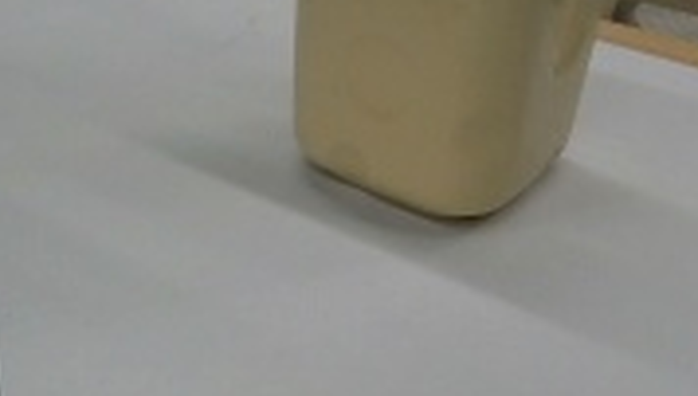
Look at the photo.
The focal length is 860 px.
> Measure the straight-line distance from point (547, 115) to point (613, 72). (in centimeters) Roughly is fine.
14
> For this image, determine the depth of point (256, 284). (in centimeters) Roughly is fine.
24
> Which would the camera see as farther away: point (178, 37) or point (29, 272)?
point (178, 37)
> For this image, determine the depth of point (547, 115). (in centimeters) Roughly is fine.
28
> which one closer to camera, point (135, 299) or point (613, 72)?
point (135, 299)
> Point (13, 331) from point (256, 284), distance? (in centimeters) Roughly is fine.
7
